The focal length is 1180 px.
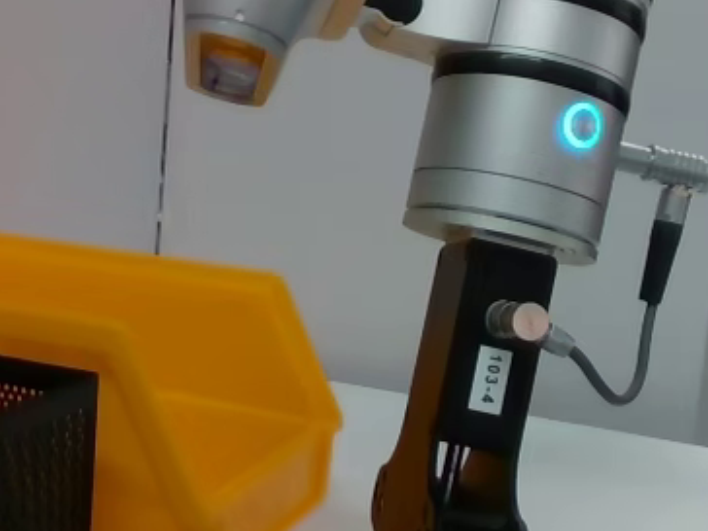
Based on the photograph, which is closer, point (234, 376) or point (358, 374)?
point (234, 376)

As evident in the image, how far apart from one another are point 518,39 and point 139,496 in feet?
0.646

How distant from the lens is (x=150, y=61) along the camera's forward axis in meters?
0.841

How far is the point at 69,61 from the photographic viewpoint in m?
0.849

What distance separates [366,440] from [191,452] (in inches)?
7.79

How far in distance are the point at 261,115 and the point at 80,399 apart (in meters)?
0.515

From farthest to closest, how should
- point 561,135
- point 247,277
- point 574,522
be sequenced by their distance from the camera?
point 574,522, point 247,277, point 561,135

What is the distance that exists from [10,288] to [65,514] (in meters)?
0.216

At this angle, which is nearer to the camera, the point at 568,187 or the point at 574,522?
the point at 568,187

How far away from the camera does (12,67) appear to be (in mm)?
858

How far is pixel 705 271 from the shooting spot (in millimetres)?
808

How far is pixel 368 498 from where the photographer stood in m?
0.603

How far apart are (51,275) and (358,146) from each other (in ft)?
1.117

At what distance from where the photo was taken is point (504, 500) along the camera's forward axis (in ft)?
1.067

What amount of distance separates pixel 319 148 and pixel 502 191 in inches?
20.92

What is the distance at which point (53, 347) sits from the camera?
39.9 centimetres

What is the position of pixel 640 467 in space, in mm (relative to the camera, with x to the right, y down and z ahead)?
(169, 119, 694)

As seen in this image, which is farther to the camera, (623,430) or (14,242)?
(623,430)

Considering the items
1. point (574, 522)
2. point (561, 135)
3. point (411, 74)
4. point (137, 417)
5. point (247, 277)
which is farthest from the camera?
point (411, 74)

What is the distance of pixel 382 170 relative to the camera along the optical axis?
2.761 feet

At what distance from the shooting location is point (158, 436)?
0.391 meters

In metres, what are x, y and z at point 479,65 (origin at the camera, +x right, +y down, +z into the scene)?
(0.035, -0.056, 0.333)

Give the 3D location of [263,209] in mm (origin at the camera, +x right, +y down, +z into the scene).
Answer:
(-66, -41, 863)
